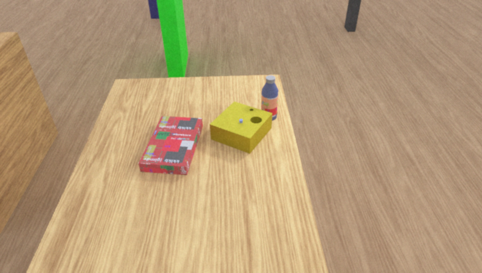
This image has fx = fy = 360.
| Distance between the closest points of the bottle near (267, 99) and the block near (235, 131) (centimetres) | 3 |
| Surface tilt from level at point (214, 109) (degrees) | 0 |
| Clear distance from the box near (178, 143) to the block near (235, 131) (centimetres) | 4 |
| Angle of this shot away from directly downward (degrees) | 52 |
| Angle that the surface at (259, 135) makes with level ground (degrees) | 90 |
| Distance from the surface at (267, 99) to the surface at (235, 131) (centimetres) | 17 |
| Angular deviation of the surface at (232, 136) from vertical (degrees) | 0 |
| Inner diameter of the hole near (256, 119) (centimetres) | 4 |
